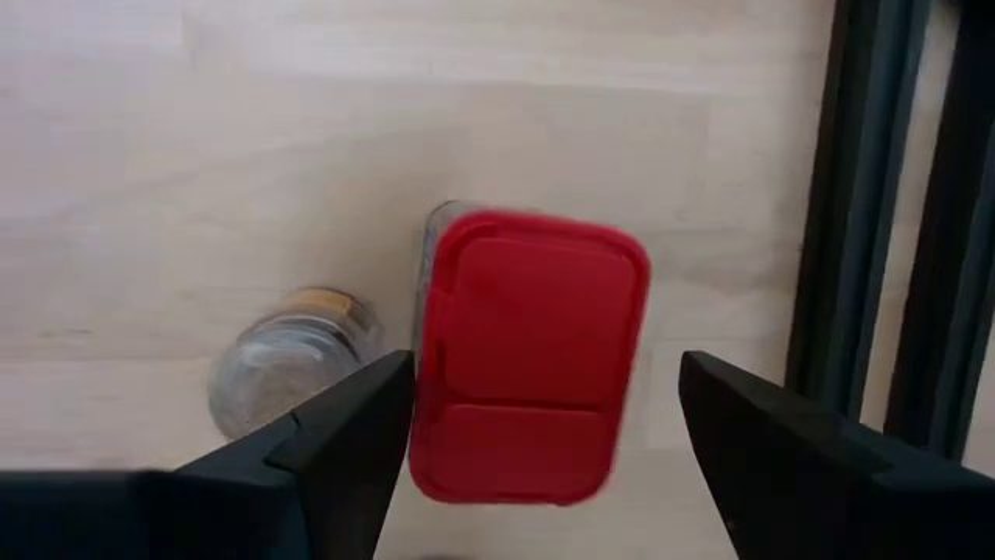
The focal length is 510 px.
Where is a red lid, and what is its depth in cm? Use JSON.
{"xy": [540, 277], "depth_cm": 10.3}
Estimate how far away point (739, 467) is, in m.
0.08
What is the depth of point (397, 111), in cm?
17.0
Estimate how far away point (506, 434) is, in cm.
10.9
